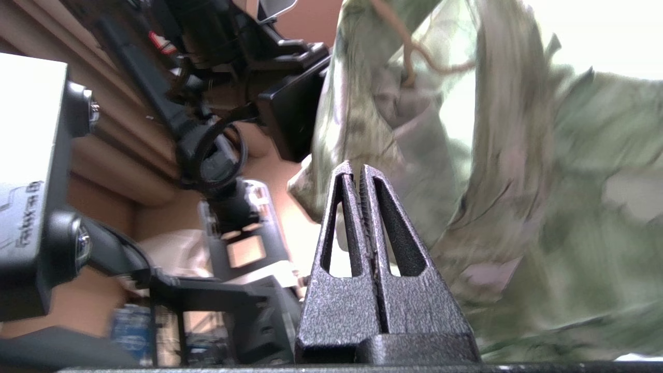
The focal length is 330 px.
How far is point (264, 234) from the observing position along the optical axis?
2.210ft

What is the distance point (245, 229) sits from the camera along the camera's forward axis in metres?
0.692

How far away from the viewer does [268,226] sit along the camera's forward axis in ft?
2.238

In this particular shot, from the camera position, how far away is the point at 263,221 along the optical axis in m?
0.695

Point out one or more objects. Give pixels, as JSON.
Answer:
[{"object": "hanger", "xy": [399, 28]}, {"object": "shirt", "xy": [497, 171]}]

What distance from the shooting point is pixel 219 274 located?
0.645 metres

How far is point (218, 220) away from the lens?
0.672 meters
